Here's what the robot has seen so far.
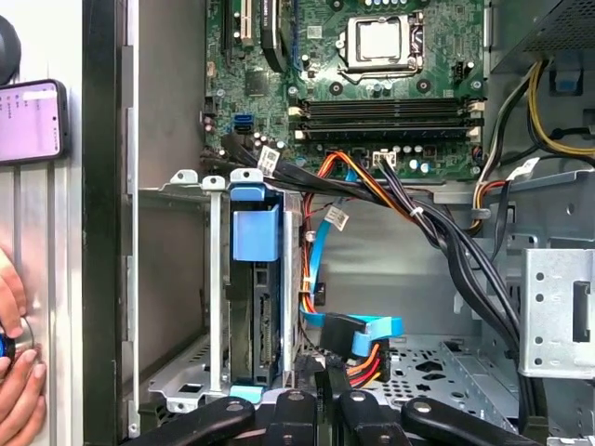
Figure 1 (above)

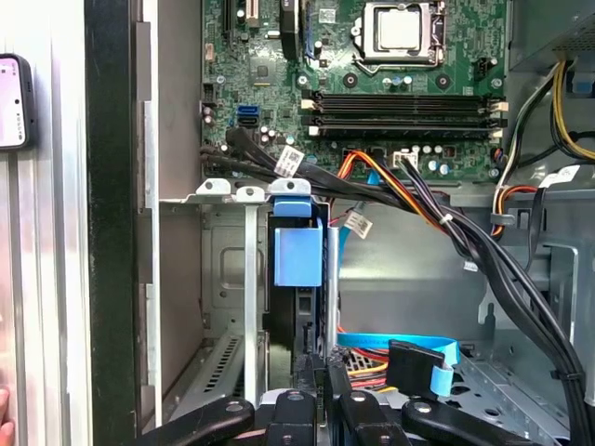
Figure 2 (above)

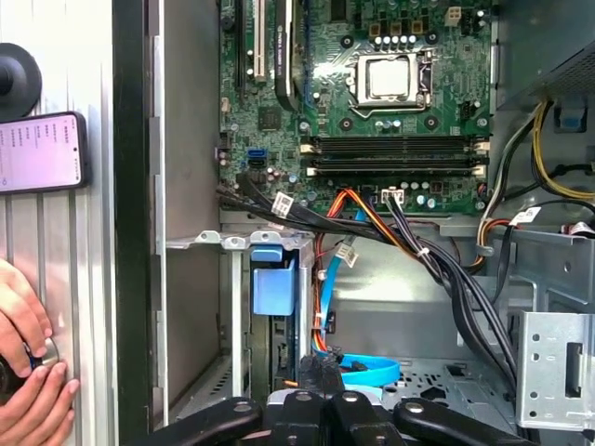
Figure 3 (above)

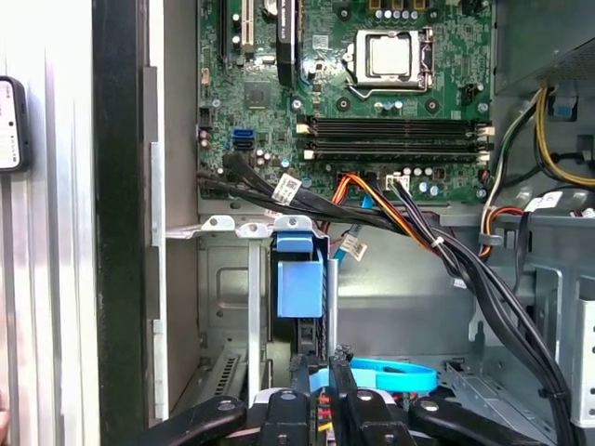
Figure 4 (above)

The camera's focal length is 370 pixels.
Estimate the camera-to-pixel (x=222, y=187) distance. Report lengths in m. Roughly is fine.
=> 0.26
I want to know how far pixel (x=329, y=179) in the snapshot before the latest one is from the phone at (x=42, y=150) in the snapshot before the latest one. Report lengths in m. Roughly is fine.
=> 0.31
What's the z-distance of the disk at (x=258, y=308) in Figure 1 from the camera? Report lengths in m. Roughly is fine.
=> 0.20
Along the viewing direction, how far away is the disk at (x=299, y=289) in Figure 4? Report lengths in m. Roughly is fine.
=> 0.17
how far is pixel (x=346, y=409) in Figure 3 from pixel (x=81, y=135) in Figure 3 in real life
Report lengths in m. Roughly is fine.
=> 0.39
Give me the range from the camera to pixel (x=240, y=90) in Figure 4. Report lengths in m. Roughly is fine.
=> 0.30
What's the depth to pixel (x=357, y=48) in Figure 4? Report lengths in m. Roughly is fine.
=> 0.30
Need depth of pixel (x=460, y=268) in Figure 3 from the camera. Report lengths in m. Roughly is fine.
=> 0.27
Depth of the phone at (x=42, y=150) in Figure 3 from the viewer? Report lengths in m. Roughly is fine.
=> 0.39
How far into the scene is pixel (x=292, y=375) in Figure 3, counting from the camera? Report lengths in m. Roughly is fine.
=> 0.22
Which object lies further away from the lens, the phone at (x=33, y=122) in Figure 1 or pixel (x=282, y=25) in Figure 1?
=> phone at (x=33, y=122) in Figure 1
